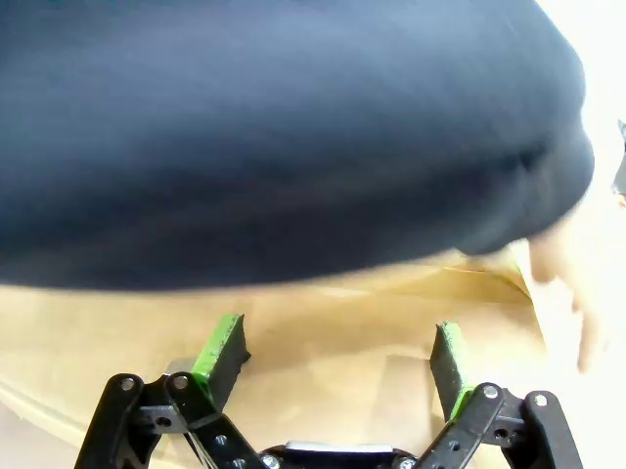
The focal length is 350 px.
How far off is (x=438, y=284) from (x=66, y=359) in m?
0.34

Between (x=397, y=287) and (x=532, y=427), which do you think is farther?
(x=397, y=287)

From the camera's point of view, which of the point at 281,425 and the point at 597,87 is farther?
the point at 597,87

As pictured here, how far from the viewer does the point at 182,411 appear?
0.10 meters

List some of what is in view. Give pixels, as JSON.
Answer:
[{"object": "dark sleeve", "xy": [273, 136]}]

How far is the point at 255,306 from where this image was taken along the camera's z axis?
0.30 metres

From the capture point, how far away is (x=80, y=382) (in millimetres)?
223

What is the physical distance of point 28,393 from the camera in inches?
8.01

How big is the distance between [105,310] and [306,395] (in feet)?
0.63

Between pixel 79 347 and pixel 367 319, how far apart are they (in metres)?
0.25

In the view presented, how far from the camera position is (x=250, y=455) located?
0.320ft

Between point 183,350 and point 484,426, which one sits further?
point 183,350

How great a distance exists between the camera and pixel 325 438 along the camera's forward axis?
0.710 feet

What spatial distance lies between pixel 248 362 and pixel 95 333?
139 mm

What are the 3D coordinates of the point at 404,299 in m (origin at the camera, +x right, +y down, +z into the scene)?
(0.082, 0.054, 0.311)

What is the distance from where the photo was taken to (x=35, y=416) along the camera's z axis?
192 millimetres

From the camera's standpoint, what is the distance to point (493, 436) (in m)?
0.11

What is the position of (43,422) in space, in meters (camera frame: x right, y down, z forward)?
(-0.210, 0.142, 0.190)
